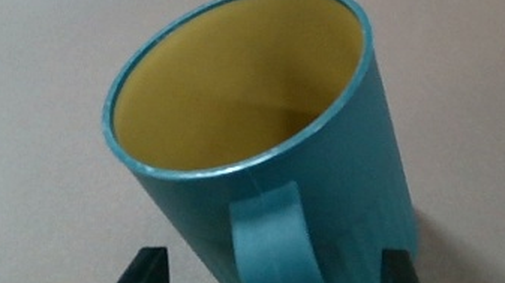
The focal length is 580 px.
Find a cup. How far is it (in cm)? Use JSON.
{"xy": [249, 120], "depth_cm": 21.9}
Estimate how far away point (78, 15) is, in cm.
45.9
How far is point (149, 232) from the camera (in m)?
0.26
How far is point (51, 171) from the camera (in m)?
0.32
